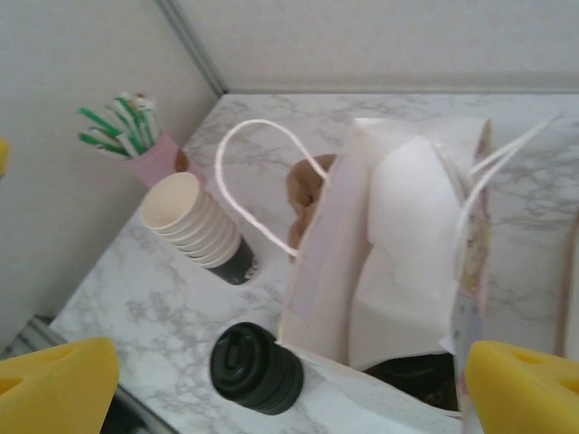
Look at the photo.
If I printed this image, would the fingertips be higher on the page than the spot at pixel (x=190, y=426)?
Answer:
Yes.
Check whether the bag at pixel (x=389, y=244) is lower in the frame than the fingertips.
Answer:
No.
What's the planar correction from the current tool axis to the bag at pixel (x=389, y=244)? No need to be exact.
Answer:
Right by 9cm, then down by 9cm.
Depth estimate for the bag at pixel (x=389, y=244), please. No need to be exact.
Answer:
About 34cm.
